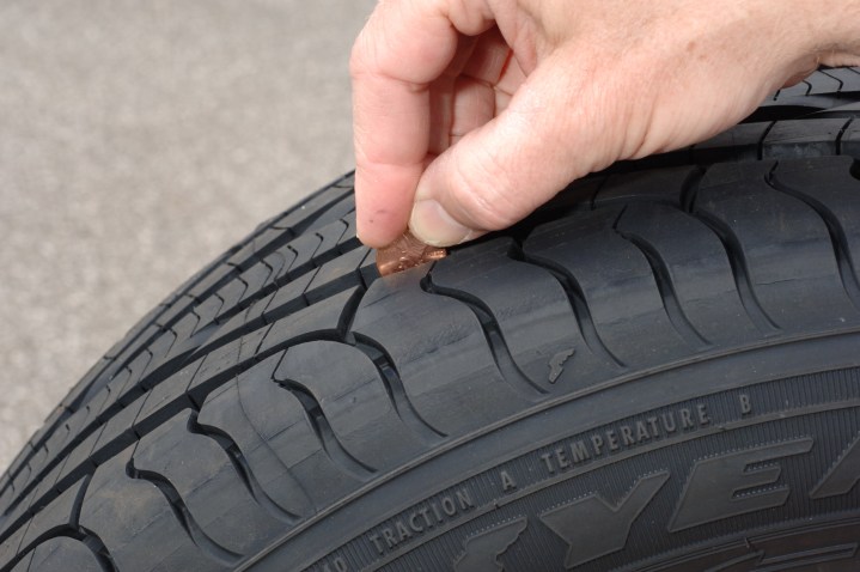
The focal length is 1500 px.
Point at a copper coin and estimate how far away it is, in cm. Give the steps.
Location: (406, 255)
Endpoints: (377, 261), (443, 248)
Apparent span = √((443 − 377)² + (261 − 248)²) = 67 px
True span ≈ 1.8 cm
Distance = focal length × true span / apparent span = 1500 × 1.8 / 67 = 40.3 cm
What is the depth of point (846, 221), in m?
0.364
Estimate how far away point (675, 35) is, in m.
0.349
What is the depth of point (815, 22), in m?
0.353
